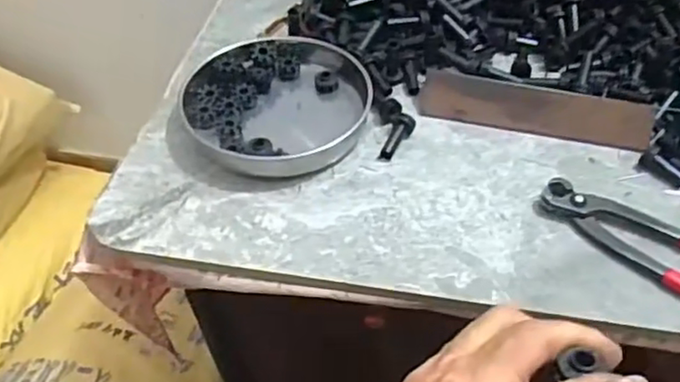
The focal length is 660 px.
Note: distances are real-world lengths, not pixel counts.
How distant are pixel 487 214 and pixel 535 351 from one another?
24.2cm

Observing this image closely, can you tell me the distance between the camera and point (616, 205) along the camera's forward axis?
0.450 meters

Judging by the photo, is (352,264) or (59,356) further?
(59,356)

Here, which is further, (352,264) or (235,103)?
(235,103)

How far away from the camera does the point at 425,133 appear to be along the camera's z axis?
520mm

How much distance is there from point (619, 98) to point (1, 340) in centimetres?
111.8

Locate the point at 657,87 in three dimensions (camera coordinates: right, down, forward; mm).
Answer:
(264, -86, 522)

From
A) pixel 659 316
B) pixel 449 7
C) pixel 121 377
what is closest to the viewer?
pixel 659 316

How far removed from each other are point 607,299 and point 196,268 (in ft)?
0.904

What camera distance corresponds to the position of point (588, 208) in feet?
1.475

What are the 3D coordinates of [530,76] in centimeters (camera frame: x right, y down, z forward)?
(16.5, -9.9, 55.8)

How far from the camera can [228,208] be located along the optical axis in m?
0.485

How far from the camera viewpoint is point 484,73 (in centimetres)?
56.0

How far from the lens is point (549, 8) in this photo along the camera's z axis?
23.21 inches

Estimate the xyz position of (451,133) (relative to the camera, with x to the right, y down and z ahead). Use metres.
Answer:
(0.090, -0.046, 0.521)

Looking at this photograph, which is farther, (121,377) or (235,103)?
(121,377)

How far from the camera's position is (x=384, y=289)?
1.423 feet

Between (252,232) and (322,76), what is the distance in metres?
0.162

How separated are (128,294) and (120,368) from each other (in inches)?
20.15

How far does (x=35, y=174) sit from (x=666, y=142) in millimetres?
1228

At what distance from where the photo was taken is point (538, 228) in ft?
1.493

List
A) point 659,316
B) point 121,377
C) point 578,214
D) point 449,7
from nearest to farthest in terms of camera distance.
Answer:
point 659,316
point 578,214
point 449,7
point 121,377

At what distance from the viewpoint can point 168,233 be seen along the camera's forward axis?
46.9cm
